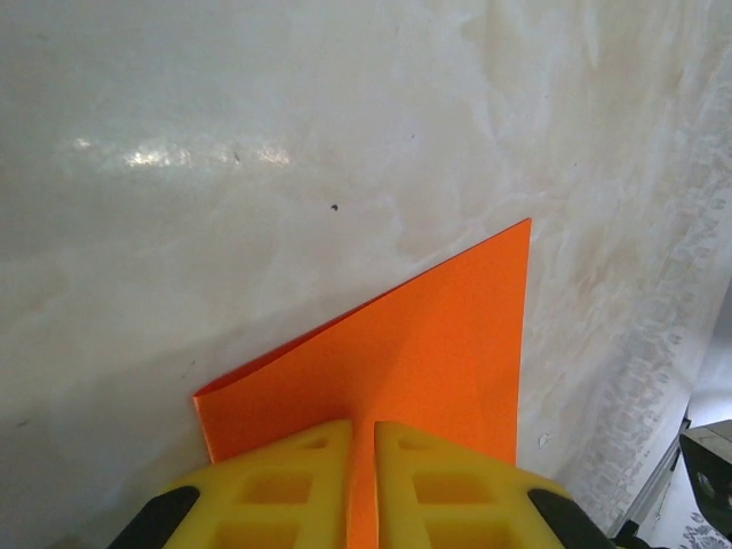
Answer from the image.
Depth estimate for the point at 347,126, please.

2.8 in.

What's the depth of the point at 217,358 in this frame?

2.7 in.

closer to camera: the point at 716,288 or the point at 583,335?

The point at 583,335.

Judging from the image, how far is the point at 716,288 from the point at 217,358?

19.9 in.

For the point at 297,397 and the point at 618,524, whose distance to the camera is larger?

The point at 618,524.

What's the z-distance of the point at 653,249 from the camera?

8.8 in.

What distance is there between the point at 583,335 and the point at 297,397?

5.8 in.

